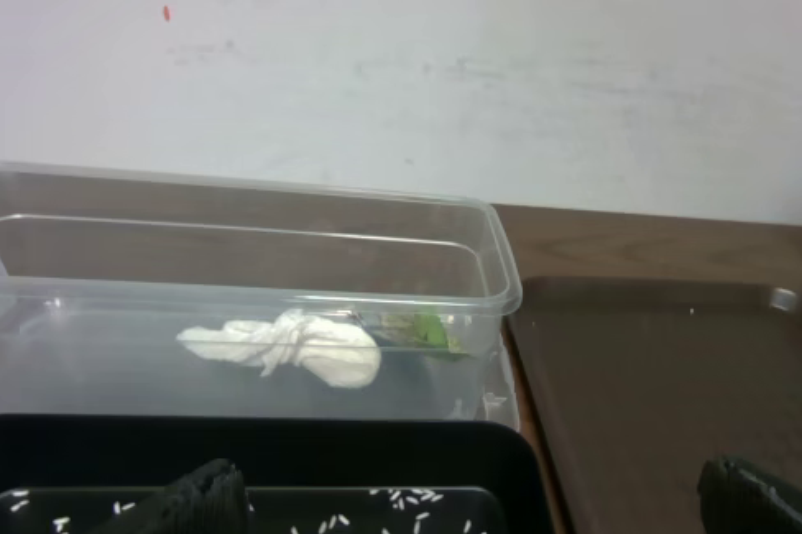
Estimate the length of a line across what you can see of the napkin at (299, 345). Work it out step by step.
Real size ≈ 8.8 cm
Opposite edges: (191, 328), (379, 358)
Apparent size = √((379 - 191)² + (358 - 328)²) = 190 px
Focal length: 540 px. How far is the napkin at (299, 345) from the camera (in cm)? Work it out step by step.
Depth = focal length · real size / apparent size = 540 · 8.8 / 190 = 25.0 cm
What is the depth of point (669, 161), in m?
0.616
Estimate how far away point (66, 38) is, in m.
0.487
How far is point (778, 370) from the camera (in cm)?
40.6
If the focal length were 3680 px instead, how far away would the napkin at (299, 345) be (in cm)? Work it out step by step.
Depth = focal length · real size / apparent size = 3680 · 8.8 / 190 = 170.4 cm
